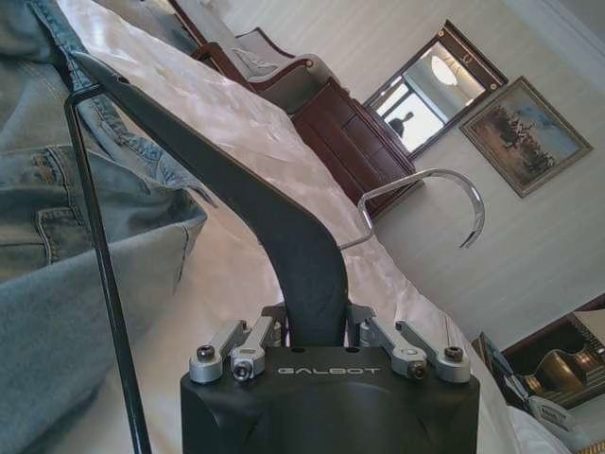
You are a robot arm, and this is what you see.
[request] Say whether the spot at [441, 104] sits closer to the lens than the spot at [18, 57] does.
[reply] no
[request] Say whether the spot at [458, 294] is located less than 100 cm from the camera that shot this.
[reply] no
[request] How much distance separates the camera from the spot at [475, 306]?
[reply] 331 cm
